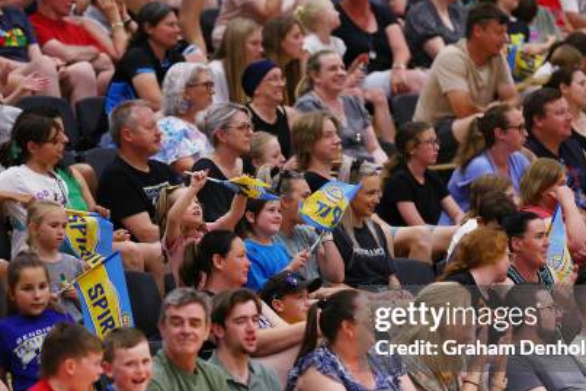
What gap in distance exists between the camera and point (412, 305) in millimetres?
13710

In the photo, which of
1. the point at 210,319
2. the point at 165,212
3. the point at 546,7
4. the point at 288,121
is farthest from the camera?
the point at 546,7

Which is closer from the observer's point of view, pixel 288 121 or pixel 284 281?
pixel 284 281

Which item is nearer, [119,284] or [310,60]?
[119,284]

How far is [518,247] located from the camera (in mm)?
15217

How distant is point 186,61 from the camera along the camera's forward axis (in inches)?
743

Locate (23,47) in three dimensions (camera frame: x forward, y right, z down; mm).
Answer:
(18472, -1331, -734)

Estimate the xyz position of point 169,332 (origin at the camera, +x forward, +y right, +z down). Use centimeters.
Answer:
(1230, -41, 45)

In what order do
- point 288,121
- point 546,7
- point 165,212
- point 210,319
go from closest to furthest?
point 210,319, point 165,212, point 288,121, point 546,7

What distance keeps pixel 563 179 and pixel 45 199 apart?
117 inches

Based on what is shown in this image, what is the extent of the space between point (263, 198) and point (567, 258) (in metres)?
1.79

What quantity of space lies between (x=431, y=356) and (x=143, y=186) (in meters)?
2.67

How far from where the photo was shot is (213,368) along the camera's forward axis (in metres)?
12.5

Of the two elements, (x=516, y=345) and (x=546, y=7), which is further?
(x=546, y=7)

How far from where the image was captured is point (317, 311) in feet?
43.3

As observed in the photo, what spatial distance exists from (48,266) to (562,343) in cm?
201

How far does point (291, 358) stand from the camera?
13.5 metres

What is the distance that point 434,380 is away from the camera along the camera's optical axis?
13586 millimetres

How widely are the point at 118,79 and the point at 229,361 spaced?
574 centimetres

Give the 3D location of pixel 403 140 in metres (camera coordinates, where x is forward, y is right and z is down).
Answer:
(17.64, 0.52, -0.26)

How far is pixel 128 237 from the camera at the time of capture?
15508 mm

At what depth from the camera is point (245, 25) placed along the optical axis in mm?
18753

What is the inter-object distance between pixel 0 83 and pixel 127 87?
848 millimetres
